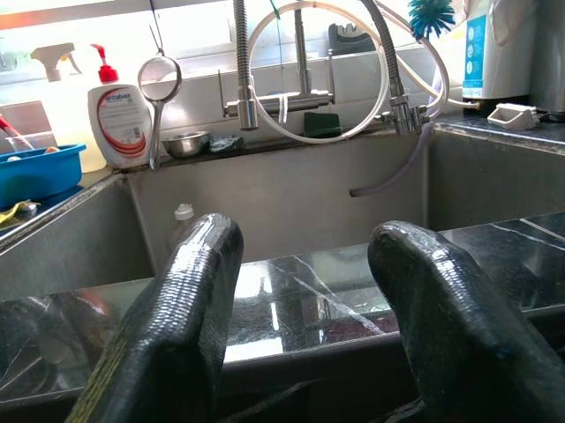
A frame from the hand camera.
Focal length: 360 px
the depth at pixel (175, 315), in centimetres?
5.9
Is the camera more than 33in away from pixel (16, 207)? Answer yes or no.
no
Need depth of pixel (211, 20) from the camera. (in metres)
0.640
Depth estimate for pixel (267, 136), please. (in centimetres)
61.1
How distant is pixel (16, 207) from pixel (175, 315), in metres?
0.417
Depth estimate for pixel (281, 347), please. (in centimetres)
13.7
